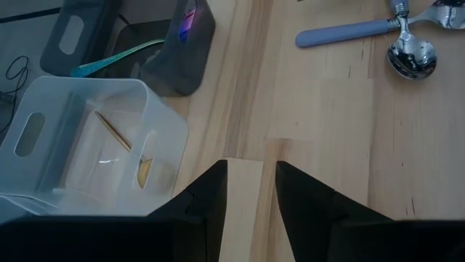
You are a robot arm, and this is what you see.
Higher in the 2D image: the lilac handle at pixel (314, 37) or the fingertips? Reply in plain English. In the 2D image, the lilac handle at pixel (314, 37) appears higher than the fingertips.
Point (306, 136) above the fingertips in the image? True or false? True.
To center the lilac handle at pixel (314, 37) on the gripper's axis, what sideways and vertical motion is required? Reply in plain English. The in-plane displacement between the gripper axis and the lilac handle at pixel (314, 37) amounts to 7.4cm to the right and 6.6cm up.
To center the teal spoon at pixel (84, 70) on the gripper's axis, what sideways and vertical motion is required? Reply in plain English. The in-plane displacement between the gripper axis and the teal spoon at pixel (84, 70) amounts to 21.3cm to the left and 2.8cm up.
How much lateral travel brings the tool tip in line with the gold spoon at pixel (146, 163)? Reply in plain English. Measured left/right from the fingertips, the gold spoon at pixel (146, 163) sits 9.3cm to the left.
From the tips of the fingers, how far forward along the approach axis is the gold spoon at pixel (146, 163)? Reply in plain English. Looking down the gripper's axis, the fingertips are behind the gold spoon at pixel (146, 163) by 10.2cm.
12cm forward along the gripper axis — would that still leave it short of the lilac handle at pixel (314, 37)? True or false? true
